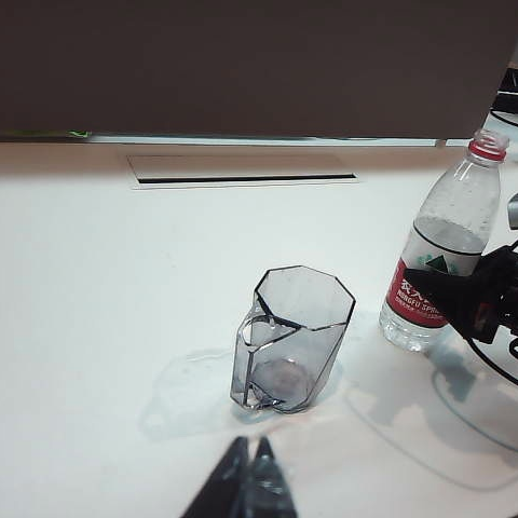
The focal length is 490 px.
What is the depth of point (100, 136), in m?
0.784
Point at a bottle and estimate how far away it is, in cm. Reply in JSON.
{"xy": [444, 243], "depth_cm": 43.2}
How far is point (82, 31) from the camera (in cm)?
65.2
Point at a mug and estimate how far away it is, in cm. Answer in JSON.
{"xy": [290, 340], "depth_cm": 35.3}
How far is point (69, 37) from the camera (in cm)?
65.0
